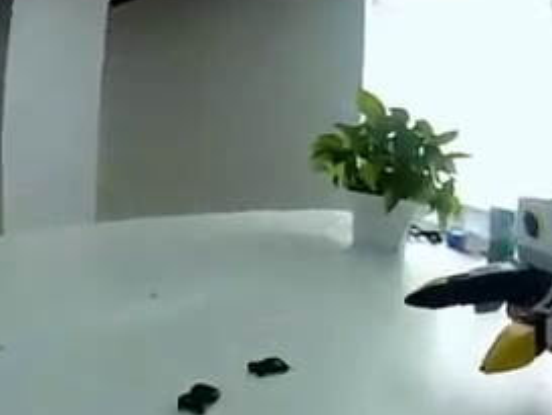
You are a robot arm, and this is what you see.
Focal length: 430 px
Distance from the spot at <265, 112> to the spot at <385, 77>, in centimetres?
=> Approx. 77.9 centimetres
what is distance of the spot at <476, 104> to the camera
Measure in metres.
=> Approx. 2.203 metres
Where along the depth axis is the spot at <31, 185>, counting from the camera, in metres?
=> Approx. 2.200 metres
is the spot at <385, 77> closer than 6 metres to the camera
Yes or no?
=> Yes
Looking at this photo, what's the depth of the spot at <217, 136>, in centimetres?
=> Approx. 284.4 centimetres
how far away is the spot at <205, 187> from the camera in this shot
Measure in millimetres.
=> Approx. 2888 millimetres
